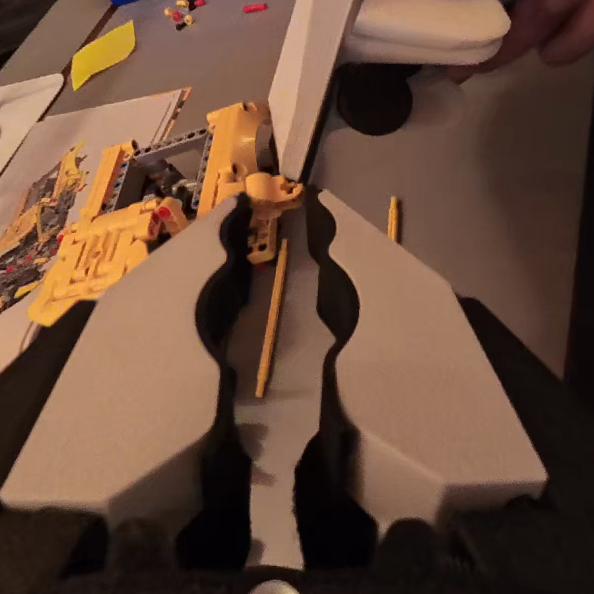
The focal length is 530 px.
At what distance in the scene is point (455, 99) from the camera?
180mm

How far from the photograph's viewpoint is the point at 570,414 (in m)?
0.08

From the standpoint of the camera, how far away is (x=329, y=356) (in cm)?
23.3

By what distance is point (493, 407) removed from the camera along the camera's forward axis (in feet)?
0.26

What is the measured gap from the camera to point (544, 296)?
21.6cm

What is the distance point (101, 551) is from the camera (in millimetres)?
64

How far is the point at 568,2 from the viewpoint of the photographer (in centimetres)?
16.8
